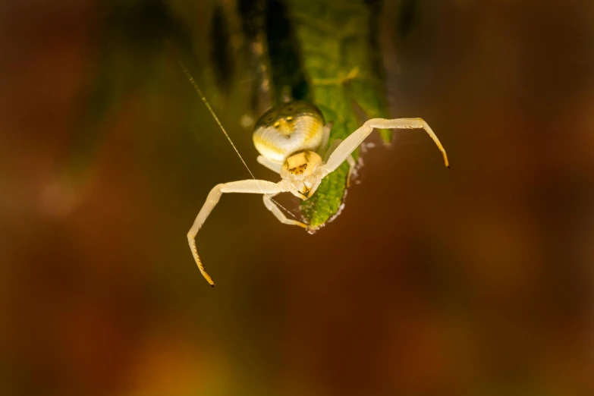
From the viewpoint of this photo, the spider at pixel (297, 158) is 4.6 centimetres away.
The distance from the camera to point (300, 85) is 3.7 centimetres.
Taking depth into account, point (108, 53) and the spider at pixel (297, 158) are 1.6 centimetres apart.
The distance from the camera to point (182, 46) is 4.5 centimetres.
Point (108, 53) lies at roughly 4.2 centimetres from the camera.
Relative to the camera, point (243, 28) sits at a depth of 4.1 centimetres.
